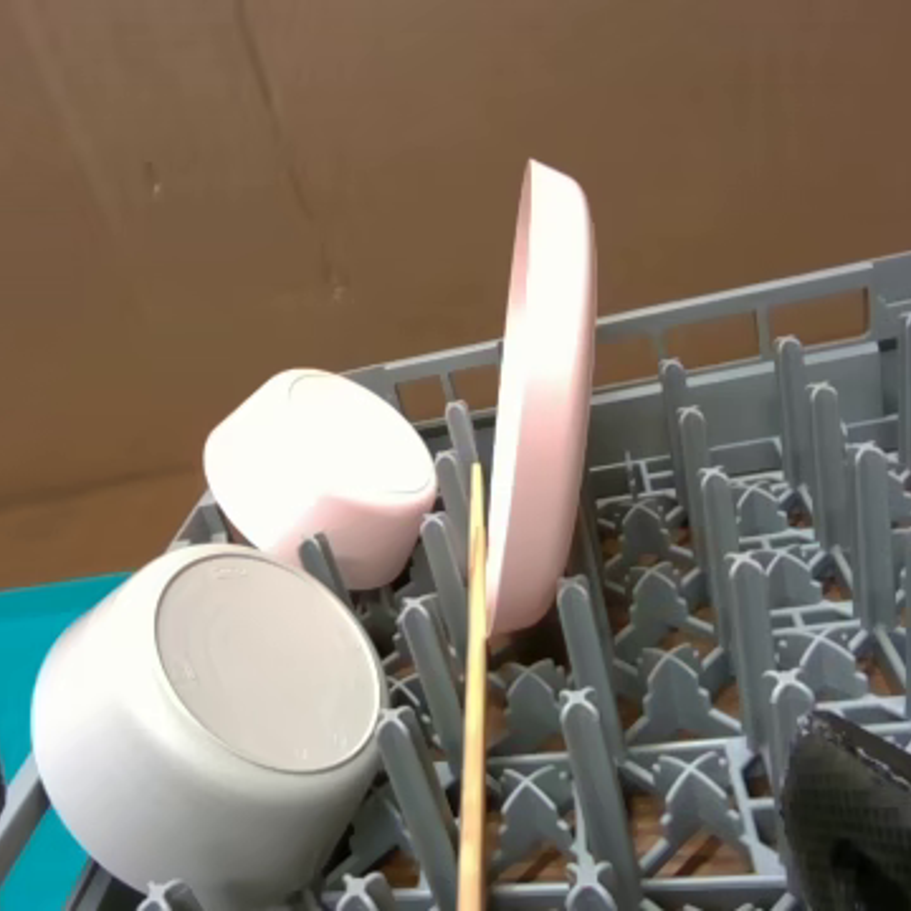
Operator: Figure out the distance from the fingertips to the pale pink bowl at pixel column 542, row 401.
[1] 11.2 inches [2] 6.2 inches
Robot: [2]
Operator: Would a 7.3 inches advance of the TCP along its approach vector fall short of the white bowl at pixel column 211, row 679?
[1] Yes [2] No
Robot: [2]
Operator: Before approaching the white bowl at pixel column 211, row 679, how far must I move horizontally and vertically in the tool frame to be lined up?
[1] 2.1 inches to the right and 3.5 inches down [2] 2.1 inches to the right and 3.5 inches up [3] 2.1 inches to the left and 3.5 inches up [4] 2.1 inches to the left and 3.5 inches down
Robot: [4]
